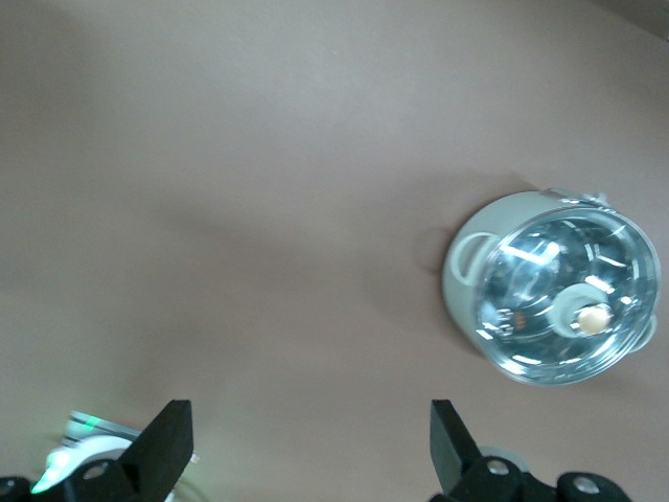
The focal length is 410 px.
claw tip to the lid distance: 41.3 centimetres.
